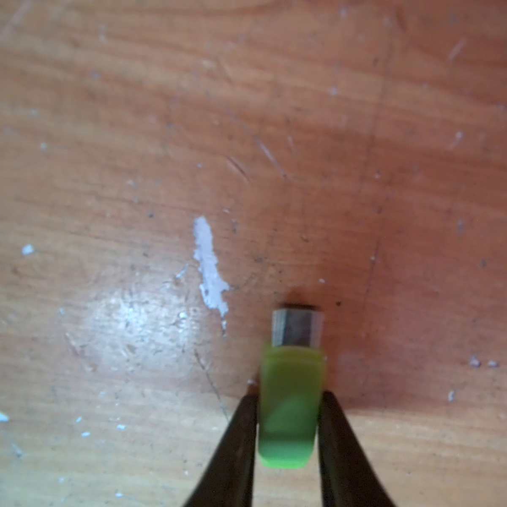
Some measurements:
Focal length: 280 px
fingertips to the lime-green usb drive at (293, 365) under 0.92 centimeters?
no

